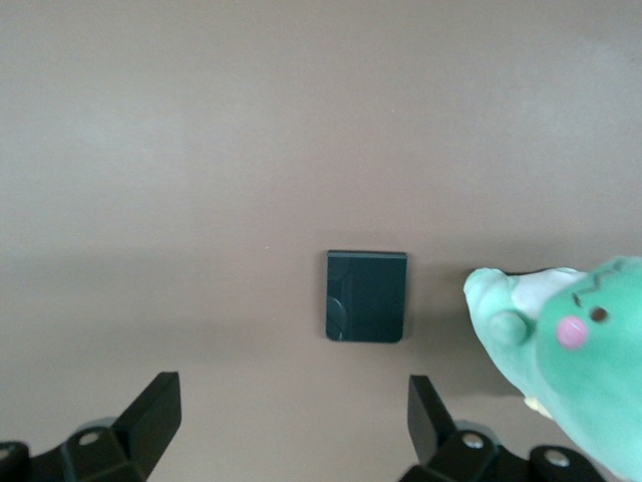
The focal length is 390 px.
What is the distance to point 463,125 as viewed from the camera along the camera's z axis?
1.110ft

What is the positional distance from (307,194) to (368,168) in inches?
2.35

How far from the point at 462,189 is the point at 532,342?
0.477 ft

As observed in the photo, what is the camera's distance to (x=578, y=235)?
34.8cm

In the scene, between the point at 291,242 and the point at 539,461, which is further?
the point at 291,242

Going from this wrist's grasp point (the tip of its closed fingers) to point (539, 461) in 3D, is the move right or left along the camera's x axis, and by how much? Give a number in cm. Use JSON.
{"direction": "right", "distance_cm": 6.4}

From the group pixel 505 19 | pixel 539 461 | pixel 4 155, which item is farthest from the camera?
pixel 4 155

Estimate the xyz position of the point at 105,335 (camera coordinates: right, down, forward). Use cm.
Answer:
(-21.7, 9.3, 38.4)

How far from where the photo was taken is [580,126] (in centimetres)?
33.4

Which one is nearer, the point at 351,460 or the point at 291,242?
the point at 291,242

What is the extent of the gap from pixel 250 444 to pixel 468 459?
13.93 inches

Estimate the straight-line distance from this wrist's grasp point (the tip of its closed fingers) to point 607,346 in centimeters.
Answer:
16.3

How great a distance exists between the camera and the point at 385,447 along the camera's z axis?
1.280ft

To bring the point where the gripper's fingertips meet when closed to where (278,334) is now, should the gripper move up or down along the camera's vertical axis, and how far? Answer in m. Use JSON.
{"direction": "down", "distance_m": 0.030}

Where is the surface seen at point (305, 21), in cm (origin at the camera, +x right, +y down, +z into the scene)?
(-1.5, -19.0, 33.1)

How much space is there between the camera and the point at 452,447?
102 mm

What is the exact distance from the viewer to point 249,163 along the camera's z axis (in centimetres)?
35.2

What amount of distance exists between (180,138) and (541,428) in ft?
1.46

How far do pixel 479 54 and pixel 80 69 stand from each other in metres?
0.35

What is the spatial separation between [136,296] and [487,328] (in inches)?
12.57

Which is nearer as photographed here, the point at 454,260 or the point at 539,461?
the point at 539,461

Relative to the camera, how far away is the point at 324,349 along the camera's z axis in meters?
0.38

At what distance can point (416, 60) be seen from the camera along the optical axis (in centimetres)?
33.2

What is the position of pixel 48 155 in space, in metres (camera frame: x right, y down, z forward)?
(-0.256, -0.082, 0.359)

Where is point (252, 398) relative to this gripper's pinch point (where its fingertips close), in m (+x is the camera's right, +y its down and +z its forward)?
(-0.061, 0.096, 0.224)

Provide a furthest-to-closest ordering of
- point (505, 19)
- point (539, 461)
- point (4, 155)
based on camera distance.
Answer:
1. point (4, 155)
2. point (505, 19)
3. point (539, 461)

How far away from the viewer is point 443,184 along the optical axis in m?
0.35
